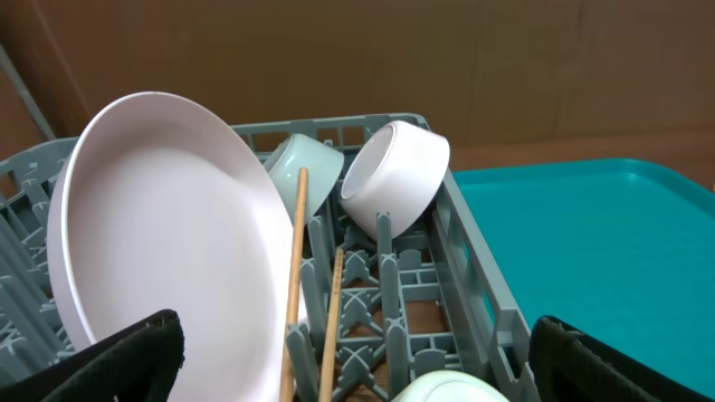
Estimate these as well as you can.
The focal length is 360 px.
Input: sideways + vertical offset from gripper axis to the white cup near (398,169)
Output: Aligning the claw with the white cup near (398,169) in the gripper's frame takes 32 mm to the right and 33 mm down.
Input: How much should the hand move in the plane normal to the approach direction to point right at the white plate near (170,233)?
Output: Move the gripper 98 mm to the left and 26 mm down.
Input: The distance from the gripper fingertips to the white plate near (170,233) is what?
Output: 136 mm, roughly.
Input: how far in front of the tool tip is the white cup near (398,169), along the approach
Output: It's 203 mm.
